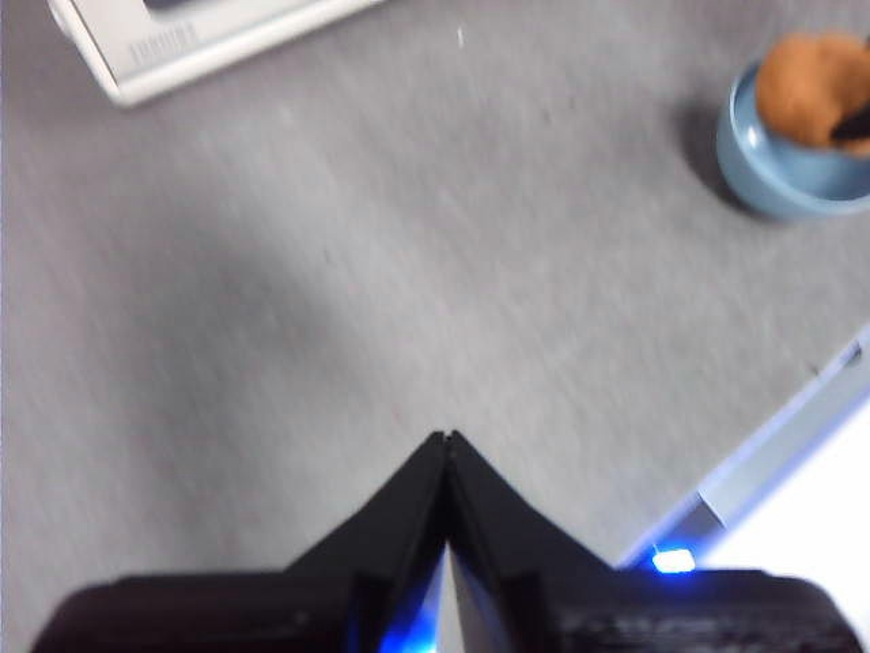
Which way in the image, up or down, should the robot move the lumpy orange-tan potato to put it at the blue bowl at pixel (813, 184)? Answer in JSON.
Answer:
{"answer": "down"}
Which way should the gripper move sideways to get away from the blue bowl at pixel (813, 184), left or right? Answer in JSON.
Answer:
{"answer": "left"}
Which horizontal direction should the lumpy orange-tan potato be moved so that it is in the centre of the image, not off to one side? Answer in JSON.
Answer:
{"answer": "left"}
